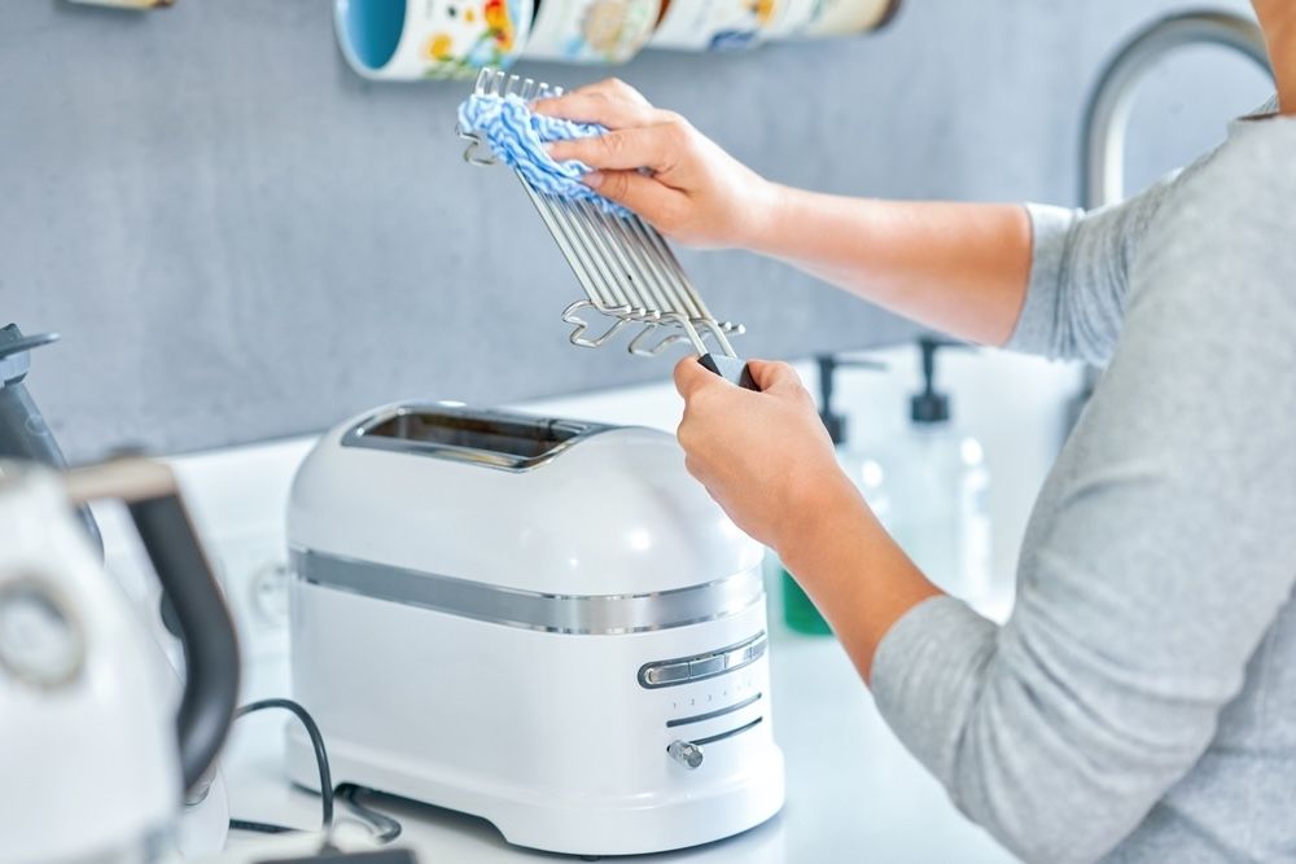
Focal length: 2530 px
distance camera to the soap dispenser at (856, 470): 6.0 ft.
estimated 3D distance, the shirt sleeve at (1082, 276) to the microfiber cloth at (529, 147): 1.3 ft.
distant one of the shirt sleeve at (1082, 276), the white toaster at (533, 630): The shirt sleeve.
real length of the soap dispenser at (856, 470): 0.6 ft.
